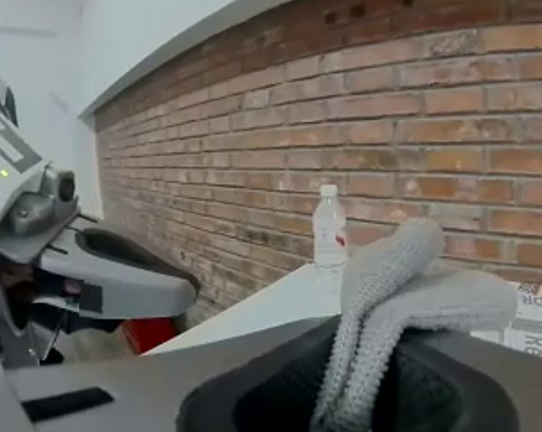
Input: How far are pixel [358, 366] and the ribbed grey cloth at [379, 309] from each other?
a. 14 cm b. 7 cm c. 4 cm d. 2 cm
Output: d.
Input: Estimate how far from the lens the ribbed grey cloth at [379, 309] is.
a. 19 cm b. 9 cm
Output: b.
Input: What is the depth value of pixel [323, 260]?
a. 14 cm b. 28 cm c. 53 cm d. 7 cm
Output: c.
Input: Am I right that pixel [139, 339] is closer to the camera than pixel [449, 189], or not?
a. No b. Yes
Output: a.
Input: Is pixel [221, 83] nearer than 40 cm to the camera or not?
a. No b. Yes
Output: a.
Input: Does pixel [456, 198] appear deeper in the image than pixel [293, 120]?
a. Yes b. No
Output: b.
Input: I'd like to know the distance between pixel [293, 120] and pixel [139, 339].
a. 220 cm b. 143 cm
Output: b.
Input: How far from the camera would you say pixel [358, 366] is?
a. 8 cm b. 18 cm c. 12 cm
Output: a.
